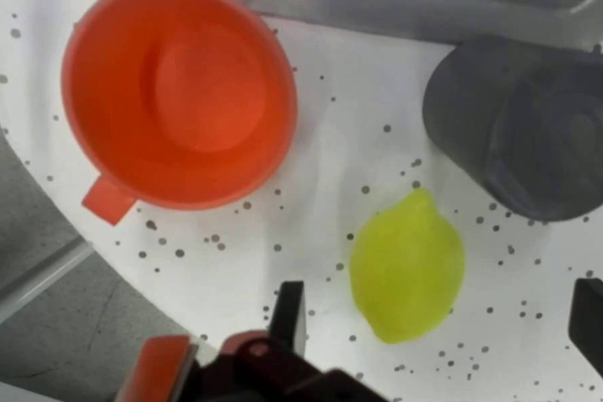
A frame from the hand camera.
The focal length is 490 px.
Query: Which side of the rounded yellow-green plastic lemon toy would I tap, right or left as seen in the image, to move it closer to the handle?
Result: right
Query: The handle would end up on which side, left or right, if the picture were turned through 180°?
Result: right
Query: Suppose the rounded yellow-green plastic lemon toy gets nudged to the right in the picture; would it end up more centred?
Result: no
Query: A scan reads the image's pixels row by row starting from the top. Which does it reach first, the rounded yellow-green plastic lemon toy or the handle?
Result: the handle
